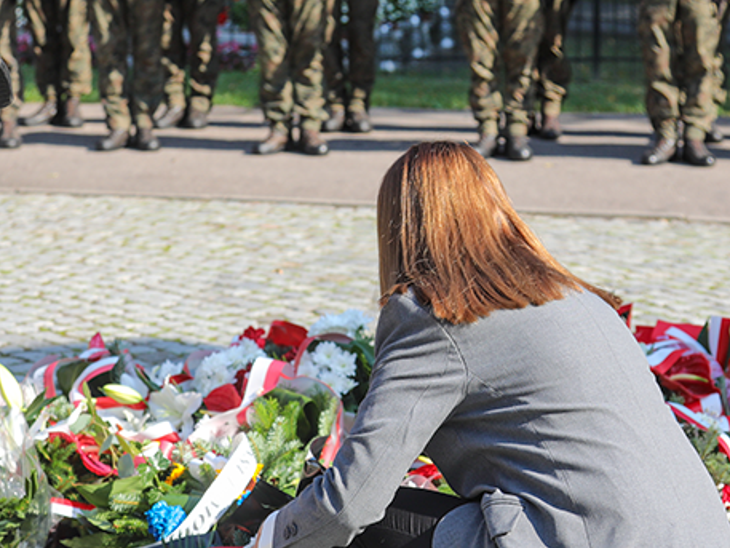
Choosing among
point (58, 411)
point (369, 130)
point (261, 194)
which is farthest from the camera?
point (369, 130)

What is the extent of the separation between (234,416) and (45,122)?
9.63 m

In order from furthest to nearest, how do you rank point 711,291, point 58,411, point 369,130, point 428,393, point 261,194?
point 369,130 > point 261,194 > point 711,291 > point 58,411 > point 428,393

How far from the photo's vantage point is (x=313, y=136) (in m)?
11.5

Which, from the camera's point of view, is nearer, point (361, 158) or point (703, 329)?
point (703, 329)

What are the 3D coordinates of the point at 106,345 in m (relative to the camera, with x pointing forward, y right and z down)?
(5.56, -0.98, 0.27)

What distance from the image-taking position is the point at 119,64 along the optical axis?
11607 mm

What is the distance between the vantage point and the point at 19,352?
6.47 m

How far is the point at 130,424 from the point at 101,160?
6.93 metres

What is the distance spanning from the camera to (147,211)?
9546 mm

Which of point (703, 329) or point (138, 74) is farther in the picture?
point (138, 74)

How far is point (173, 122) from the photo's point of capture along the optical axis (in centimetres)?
1360

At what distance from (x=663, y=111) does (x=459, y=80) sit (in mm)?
7039

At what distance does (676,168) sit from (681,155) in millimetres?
313

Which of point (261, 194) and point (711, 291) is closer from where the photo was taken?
point (711, 291)

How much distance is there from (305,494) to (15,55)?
10346 mm

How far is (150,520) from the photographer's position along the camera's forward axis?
403cm

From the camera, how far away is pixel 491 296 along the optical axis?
2898 millimetres

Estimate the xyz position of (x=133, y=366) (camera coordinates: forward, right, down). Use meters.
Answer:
(5.19, -0.82, 0.33)

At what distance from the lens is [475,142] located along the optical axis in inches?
460

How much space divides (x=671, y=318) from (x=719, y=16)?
458 centimetres

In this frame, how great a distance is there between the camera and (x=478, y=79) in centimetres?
1091

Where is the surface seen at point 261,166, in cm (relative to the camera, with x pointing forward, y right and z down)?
(1101, -78, -80)
